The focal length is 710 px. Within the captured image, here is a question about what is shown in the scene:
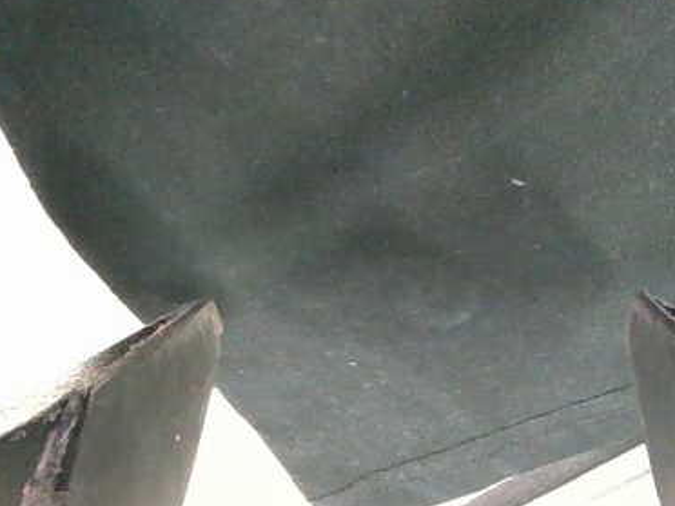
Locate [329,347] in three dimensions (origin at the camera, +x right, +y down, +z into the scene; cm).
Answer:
(-0.1, 2.2, 17.0)

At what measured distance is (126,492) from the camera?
109 millimetres

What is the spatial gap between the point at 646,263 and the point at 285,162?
81mm

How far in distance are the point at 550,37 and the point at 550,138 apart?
21 mm

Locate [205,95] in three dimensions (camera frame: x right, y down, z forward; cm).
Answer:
(-2.3, -2.9, 13.2)

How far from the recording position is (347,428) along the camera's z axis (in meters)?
0.19

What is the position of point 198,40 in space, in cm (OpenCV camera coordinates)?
(-2.4, -3.7, 12.5)

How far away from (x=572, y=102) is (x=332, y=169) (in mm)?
48

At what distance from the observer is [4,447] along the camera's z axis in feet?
0.27

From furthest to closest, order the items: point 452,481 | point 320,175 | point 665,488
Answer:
point 452,481 → point 320,175 → point 665,488

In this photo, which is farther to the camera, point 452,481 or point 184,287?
point 452,481

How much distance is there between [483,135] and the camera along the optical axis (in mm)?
135

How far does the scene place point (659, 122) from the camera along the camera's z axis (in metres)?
0.13

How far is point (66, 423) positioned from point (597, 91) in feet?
0.34

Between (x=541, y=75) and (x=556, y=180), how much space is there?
0.93 inches

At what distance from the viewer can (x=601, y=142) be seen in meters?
0.13

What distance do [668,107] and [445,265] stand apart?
5.7cm

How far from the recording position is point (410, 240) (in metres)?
0.15

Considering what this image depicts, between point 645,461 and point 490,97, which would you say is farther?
point 645,461

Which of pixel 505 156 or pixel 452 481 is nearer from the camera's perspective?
pixel 505 156

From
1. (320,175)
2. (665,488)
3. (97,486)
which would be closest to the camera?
(97,486)

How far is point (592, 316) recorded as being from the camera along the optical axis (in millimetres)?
161

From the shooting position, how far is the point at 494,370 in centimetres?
17.4
